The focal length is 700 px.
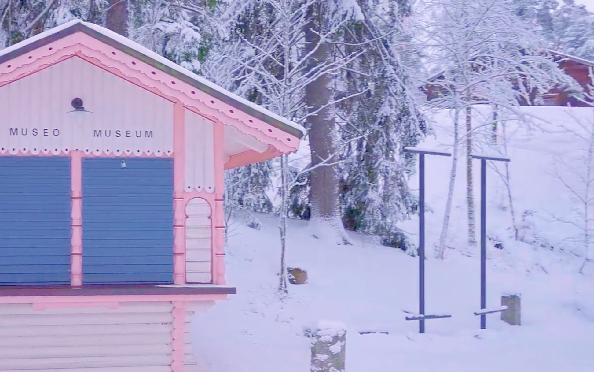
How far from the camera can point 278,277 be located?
44.5 ft

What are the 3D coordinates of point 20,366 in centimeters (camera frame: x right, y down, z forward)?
(-293, 191, 735)

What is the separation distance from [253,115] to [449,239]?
13811mm

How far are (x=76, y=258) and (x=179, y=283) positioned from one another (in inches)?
43.2

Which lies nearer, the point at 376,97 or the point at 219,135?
the point at 219,135

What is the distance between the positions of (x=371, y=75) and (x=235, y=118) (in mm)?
9085

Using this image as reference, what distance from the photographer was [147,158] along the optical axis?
24.6 ft

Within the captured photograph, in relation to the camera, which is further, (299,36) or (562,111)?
(562,111)

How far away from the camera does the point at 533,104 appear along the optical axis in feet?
118

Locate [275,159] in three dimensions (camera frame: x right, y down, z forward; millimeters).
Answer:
(-566, -684, 18049)

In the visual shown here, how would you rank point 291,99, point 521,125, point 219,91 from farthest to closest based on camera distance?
point 521,125 → point 291,99 → point 219,91

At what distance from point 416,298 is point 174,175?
8035 mm

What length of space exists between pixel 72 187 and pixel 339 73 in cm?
973

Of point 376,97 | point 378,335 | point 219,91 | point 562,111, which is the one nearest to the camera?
point 219,91

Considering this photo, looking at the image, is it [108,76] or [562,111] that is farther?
[562,111]

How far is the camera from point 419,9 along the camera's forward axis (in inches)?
699

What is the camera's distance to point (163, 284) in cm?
743

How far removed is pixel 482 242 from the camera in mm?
11723

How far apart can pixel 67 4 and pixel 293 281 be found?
21.3ft

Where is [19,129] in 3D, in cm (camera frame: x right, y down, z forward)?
(-288, -58, 725)

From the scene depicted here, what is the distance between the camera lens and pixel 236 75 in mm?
14909

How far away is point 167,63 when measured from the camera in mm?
7279

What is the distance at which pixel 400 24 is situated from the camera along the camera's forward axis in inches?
655
